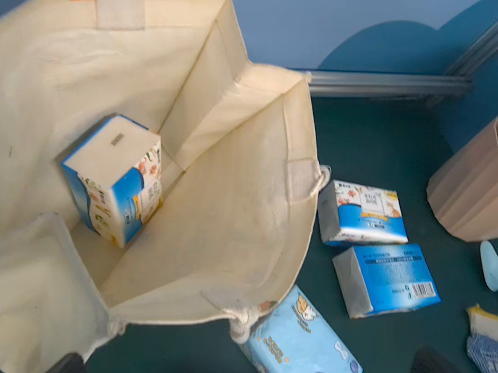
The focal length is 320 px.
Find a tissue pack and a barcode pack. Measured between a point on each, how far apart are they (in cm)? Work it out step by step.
Tissue pack: pixel (113, 167), depth ≈ 32.1 cm
Barcode pack: pixel (384, 276), depth ≈ 47.9 cm
Offset across the image ≈ 36.7 cm
Depth offset = 47.9 - 32.1 = 15.8 cm
Distance = √(offset across the image² + depth offset²) = √(36.7² + 15.8²) = 40.0 cm
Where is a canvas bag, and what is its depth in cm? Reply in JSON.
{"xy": [184, 77], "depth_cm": 34.2}
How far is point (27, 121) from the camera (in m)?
0.25
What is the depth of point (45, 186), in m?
0.31
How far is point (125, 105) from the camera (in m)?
0.34
